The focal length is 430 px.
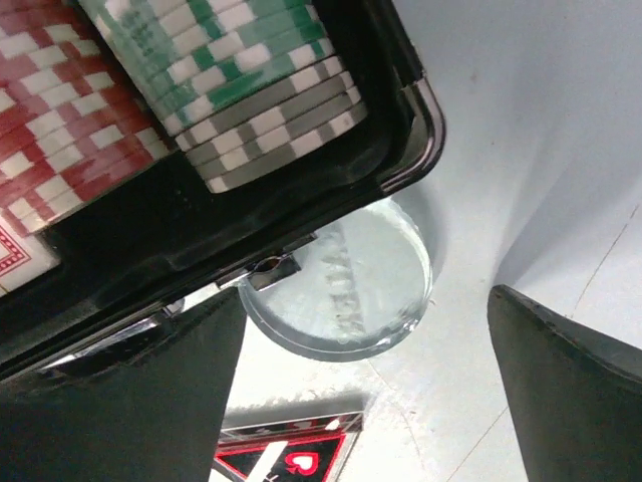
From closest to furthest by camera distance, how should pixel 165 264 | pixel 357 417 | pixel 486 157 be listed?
pixel 165 264, pixel 486 157, pixel 357 417

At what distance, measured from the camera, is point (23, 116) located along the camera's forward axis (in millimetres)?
85

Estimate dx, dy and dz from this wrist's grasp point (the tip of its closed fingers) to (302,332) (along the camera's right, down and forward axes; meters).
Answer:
(-0.021, 0.015, 0.009)

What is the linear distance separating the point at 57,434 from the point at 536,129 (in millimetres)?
131

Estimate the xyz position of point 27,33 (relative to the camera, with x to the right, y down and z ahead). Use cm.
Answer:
(-5.3, -3.8, 8.4)

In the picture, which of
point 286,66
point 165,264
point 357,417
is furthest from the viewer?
point 357,417

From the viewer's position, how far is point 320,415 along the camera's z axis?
176 millimetres

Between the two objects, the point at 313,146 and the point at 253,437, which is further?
the point at 253,437

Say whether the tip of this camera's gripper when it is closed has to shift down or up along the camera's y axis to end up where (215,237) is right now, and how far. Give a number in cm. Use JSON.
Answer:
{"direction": "up", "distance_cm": 1.9}

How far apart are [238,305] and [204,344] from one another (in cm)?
3.0

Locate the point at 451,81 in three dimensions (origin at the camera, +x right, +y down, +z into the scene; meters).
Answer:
(0.037, -0.045, 0.119)

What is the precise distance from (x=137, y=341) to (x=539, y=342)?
92 mm

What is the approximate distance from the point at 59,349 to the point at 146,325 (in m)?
0.03

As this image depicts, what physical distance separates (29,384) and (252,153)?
5.2 cm

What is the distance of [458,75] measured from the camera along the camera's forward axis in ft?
0.39

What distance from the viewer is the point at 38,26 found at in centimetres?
8.5

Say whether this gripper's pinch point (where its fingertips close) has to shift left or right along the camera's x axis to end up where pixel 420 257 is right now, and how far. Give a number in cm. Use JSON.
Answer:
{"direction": "right", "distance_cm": 1.8}

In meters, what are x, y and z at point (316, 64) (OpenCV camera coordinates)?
(-0.001, -0.033, 0.080)

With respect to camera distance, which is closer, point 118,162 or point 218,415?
point 118,162

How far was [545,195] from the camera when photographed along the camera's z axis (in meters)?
0.13

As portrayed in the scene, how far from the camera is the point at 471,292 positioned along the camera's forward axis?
0.479 feet

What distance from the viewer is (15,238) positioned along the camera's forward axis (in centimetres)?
12.0

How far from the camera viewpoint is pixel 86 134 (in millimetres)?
89

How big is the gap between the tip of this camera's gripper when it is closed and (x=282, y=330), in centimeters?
3.4

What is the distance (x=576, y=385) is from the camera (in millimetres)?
80

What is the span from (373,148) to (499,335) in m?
0.08

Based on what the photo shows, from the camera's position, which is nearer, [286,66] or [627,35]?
[286,66]
